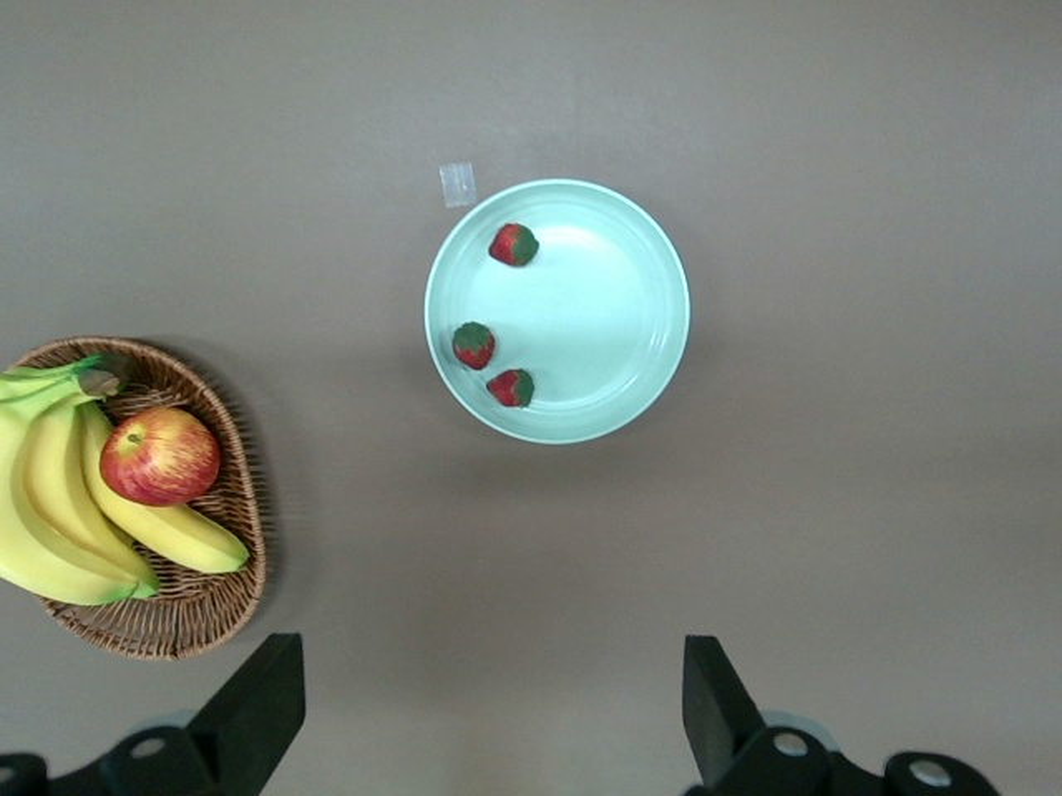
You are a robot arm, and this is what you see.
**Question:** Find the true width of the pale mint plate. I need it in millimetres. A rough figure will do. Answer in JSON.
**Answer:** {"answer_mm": 199}

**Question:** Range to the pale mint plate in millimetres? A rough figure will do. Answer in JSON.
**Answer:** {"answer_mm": 500}

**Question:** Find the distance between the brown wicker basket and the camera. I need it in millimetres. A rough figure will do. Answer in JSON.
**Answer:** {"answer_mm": 556}

